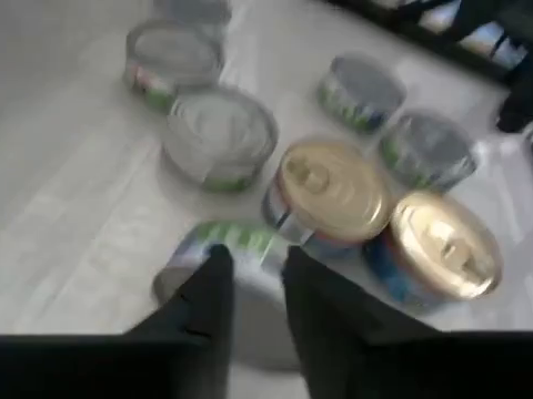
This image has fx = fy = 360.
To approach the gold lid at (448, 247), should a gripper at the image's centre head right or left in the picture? right
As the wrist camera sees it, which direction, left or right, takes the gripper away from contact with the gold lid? left
